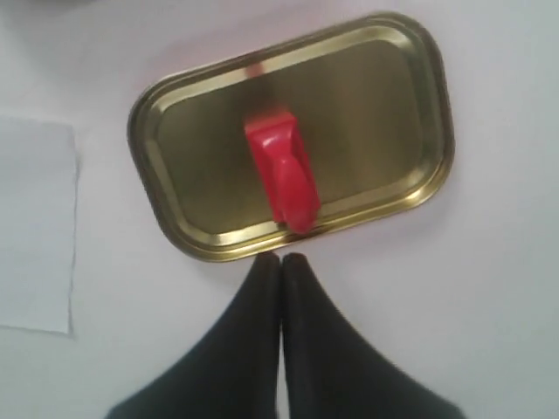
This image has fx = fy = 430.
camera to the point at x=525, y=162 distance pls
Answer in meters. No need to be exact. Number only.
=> 0.21
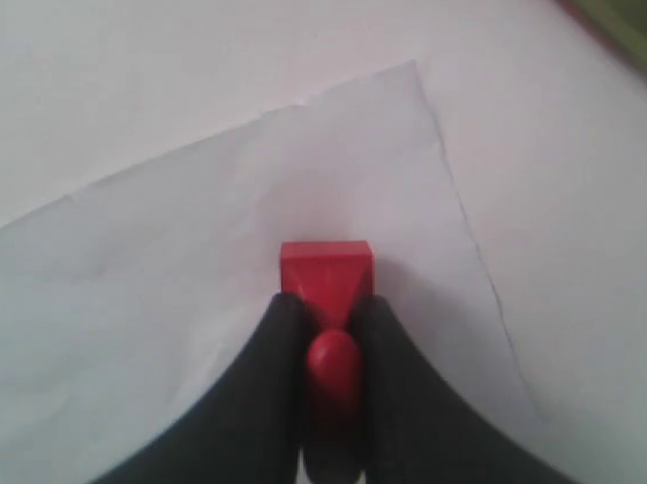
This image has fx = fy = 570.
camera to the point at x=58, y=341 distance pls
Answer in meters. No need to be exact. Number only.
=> 0.16
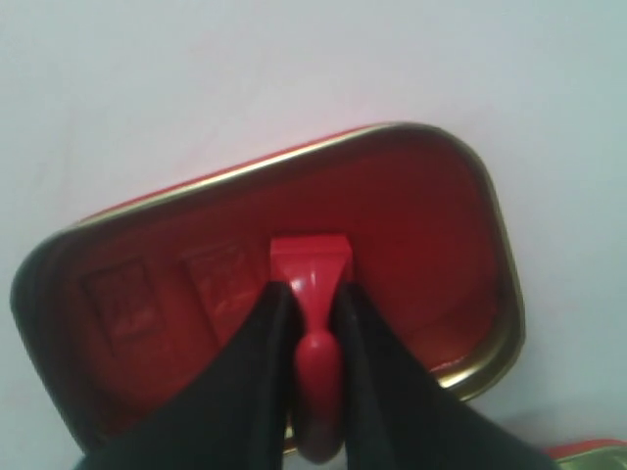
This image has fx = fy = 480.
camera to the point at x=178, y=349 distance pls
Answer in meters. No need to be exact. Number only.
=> 0.14
